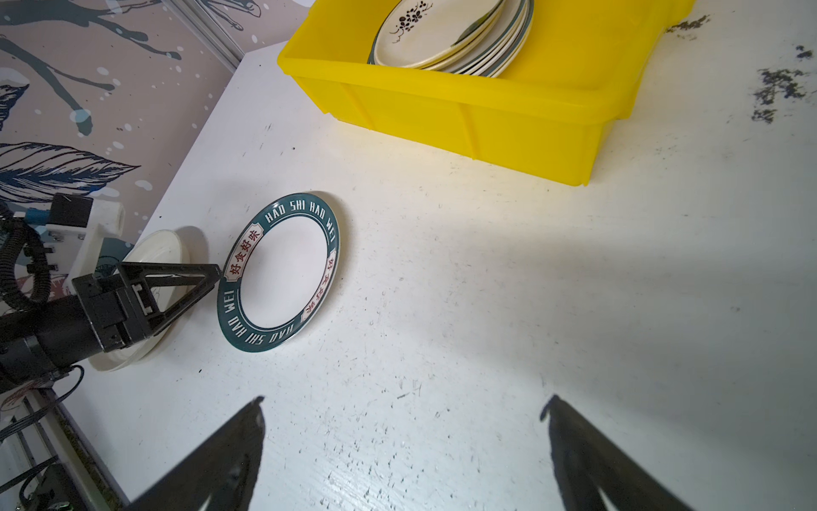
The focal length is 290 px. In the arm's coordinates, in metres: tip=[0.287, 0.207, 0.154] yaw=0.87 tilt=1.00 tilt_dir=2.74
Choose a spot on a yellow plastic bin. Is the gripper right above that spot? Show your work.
Yellow plastic bin: pixel (532, 119)
Going straight down, the gripper lands at: (487, 410)
Offset right in the image ~ 0.066 m
Offset up in the image ~ 0.163 m
Image right, in the arm's axes = (cos(yaw), sin(yaw)) = (cos(0.87), sin(0.87)) = (0.645, 0.764)
Image up, in the arm's axes = (-sin(yaw), cos(yaw)) = (-0.764, 0.645)
Move = offset right * image right + offset up * image up = 0.066 * (0.645, 0.764) + 0.163 * (-0.764, 0.645) = (-0.082, 0.156) m
Target = tip + move = (0.287, 0.207) + (-0.082, 0.156) = (0.205, 0.363) m
Length of the move = sqrt((-0.082)**2 + 0.156**2) = 0.176 m
Lined up (within 0.02 m)? 0.176 >= 0.02, so no
